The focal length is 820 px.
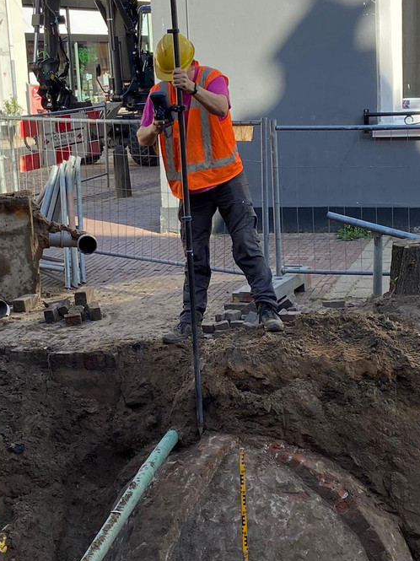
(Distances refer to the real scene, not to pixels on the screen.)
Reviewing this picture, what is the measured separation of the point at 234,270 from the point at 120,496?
365 centimetres

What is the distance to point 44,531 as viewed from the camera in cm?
494

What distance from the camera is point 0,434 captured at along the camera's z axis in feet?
17.4

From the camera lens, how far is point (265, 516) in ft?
13.7

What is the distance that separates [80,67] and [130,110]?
17881 mm

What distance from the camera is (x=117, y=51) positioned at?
626 inches

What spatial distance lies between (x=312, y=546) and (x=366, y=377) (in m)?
0.97

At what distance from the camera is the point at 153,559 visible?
13.7 ft

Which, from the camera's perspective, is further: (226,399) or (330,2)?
(330,2)

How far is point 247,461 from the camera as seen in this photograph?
174 inches

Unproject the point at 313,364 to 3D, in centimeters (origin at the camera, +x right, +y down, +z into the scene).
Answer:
(59, 48, 461)

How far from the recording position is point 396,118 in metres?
9.54

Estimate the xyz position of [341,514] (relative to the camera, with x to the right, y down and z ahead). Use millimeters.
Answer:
(703, 1244, 4300)

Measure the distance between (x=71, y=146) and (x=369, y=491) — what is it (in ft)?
22.7

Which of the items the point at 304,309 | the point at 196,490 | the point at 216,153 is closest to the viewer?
the point at 196,490

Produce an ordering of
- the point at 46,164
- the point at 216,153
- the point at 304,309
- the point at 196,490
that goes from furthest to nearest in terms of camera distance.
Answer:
the point at 46,164, the point at 304,309, the point at 216,153, the point at 196,490

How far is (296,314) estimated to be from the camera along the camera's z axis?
19.7ft

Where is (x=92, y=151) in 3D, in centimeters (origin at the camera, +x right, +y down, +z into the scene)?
(-164, -180, 1150)

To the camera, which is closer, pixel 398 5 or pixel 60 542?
pixel 60 542

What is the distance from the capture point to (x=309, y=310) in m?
6.76

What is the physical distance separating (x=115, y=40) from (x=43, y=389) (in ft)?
38.2

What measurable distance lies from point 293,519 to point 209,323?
2395mm
